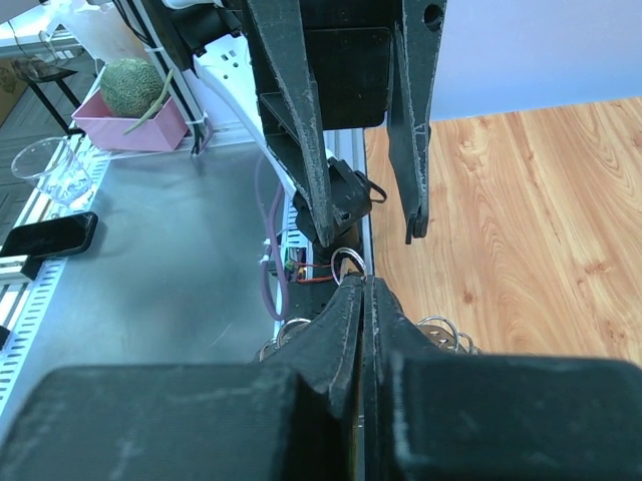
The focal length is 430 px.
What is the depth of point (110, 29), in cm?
78.4
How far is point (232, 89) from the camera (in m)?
0.473
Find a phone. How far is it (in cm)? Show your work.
Position in the image: (58, 237)
Opposite edges: (1, 249), (94, 230)
Size in the image = √((94 - 1)² + (249 - 230)²) = 95 px
Real size ≈ 15.2 cm
Depth = focal length · real size / size in the image = 430 · 15.2 / 95 = 68.8 cm
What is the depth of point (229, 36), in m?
0.484
